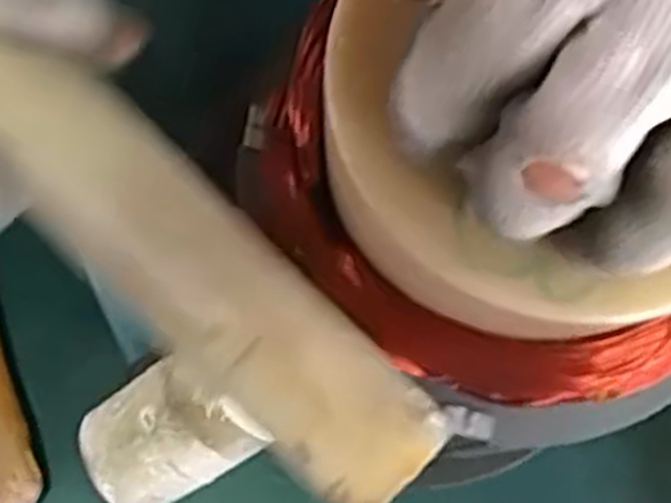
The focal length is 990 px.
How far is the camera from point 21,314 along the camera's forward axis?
0.421 metres

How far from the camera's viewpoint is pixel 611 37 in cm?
16.5

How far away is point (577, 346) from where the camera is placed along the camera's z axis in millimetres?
260

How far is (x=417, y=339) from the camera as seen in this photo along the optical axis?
0.266 m

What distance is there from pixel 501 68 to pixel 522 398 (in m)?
0.114

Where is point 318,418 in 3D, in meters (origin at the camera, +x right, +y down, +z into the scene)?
(-0.004, 0.041, 0.245)

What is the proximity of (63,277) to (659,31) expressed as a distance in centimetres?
32.0

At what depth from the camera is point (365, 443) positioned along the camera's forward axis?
9.53 inches

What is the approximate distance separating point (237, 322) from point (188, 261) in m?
0.019

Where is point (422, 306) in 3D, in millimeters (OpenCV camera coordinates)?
(23, 15, 267)

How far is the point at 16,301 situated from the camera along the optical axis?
42.1 cm

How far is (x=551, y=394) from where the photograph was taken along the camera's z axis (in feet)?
0.851

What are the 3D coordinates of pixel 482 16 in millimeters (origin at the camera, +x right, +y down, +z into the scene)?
(25, -40, 171)

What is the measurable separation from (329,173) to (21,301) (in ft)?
0.683

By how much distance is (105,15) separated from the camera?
0.864ft

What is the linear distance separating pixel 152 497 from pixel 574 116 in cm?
26.1

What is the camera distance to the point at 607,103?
6.44 inches
